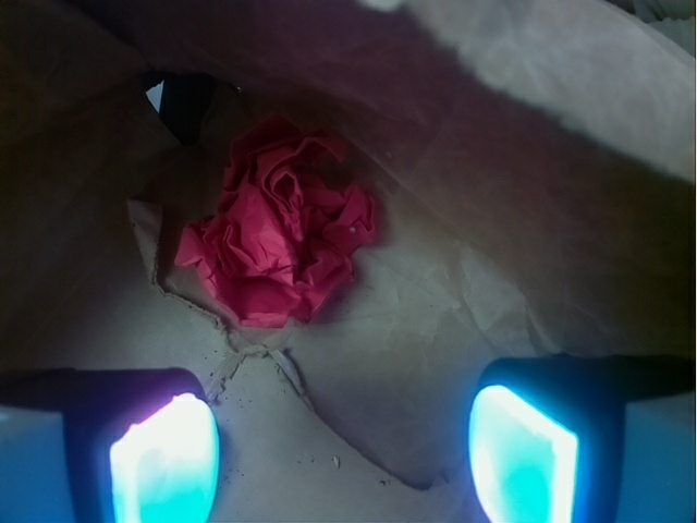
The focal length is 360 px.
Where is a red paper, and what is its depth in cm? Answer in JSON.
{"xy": [272, 255], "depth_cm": 9.4}
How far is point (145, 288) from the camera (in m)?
0.139
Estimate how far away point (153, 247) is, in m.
0.120
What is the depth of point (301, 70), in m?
0.084
